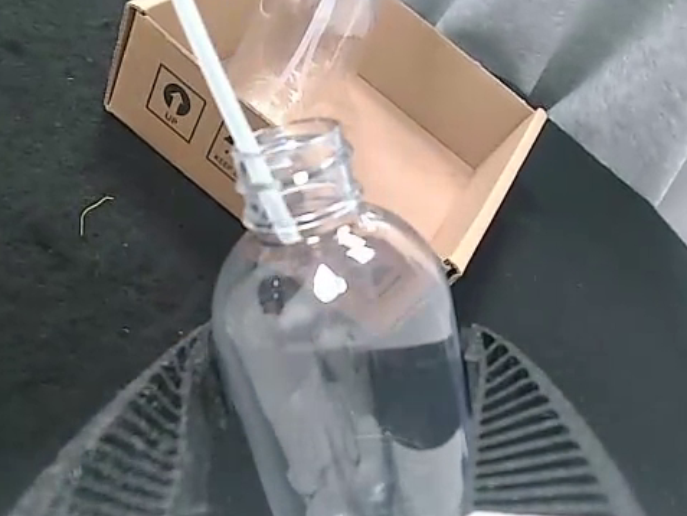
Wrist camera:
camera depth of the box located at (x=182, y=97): 9.5 in
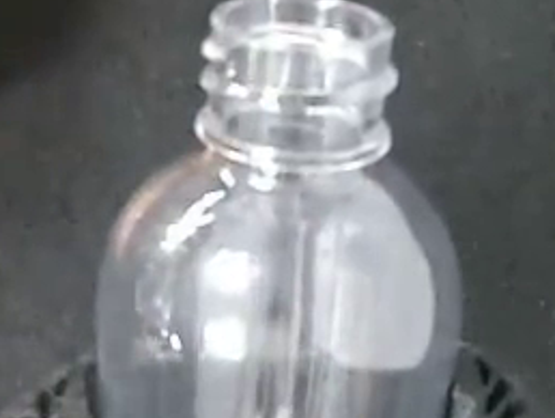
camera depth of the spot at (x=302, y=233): 4.6 in
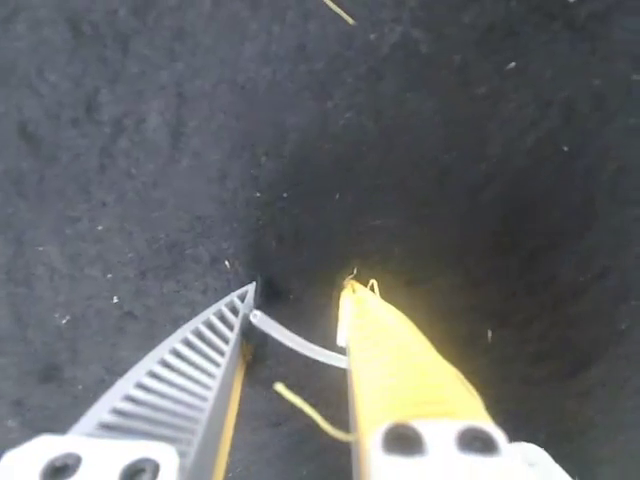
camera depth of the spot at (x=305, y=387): 5.7 in
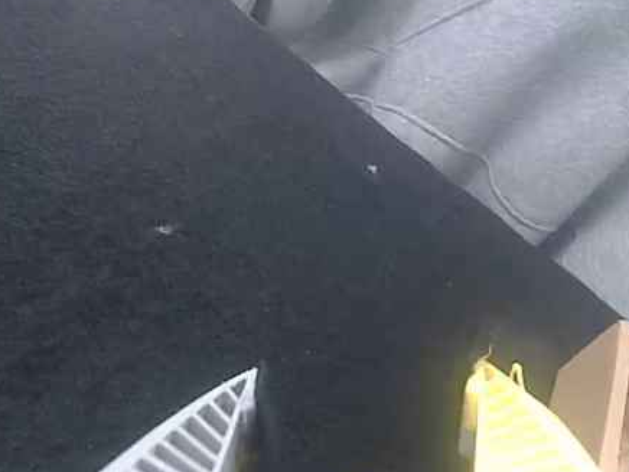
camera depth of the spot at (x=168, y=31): 16.0 in
